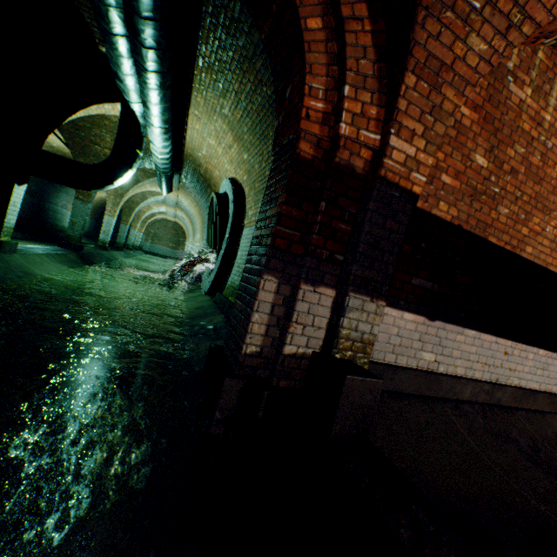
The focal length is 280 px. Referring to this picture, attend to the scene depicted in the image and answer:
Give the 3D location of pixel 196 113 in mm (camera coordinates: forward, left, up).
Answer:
(6801, 2008, 4027)

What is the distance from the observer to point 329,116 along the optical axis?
2.35 metres

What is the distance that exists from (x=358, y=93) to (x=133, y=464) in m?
3.10

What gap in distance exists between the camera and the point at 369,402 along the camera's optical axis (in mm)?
2020

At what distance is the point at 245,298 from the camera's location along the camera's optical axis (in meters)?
2.58

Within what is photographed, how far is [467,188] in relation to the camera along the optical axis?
9.84 ft

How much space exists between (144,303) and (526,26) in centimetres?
751

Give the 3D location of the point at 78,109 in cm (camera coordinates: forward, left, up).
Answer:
(634, 454, 385)

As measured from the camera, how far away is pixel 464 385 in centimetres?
313

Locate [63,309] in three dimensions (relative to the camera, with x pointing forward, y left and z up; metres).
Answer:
(4.69, 3.61, -0.52)

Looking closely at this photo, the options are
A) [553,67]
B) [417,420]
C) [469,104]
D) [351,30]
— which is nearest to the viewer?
[351,30]

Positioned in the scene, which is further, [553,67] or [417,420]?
[553,67]

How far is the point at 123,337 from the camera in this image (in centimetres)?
414

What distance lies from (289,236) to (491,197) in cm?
250

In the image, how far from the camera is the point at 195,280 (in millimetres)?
11656

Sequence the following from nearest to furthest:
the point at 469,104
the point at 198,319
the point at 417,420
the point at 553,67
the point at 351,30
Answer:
the point at 351,30 < the point at 417,420 < the point at 469,104 < the point at 553,67 < the point at 198,319

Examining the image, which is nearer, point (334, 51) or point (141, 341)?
point (334, 51)

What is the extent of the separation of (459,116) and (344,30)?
153 cm

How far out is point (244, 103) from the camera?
513cm

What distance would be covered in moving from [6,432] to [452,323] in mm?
3967

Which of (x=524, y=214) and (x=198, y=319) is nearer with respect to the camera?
(x=524, y=214)

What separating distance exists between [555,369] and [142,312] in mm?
7095

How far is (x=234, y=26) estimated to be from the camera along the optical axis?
3.93 meters
